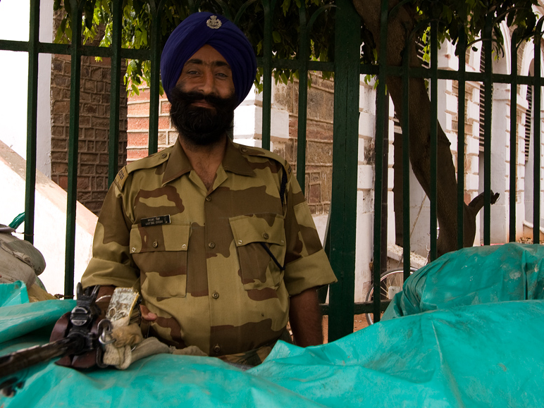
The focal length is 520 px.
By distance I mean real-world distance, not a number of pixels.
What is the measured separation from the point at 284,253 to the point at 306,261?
0.36 feet

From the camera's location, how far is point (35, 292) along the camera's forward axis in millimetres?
2082

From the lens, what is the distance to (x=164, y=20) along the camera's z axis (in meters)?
2.96

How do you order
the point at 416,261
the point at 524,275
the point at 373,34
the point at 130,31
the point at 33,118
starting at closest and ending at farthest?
the point at 524,275 → the point at 33,118 → the point at 373,34 → the point at 130,31 → the point at 416,261

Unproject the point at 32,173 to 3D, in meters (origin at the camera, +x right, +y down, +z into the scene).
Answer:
(-1.09, -0.14, 2.32)

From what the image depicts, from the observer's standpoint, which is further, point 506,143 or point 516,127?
point 506,143

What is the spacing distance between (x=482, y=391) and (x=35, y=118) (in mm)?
2130

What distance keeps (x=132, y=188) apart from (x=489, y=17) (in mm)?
1963

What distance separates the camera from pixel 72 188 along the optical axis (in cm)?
233

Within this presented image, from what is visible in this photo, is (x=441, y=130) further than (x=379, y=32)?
Yes

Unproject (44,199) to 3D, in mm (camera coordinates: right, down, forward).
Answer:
(-1982, -37, 4443)

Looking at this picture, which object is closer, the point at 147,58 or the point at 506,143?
the point at 147,58

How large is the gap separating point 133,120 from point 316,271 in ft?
14.7

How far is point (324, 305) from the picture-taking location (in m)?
2.57

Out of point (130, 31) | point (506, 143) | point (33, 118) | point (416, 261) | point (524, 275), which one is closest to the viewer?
point (524, 275)

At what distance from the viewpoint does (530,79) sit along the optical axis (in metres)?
2.85

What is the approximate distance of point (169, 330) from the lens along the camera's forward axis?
1693 millimetres

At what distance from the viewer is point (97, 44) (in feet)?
25.8

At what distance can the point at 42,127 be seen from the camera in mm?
6737

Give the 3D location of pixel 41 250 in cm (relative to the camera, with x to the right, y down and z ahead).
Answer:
(-210, 42, 463)

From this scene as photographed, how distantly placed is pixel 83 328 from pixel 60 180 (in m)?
6.60

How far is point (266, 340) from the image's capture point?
178 centimetres

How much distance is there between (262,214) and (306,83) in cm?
82
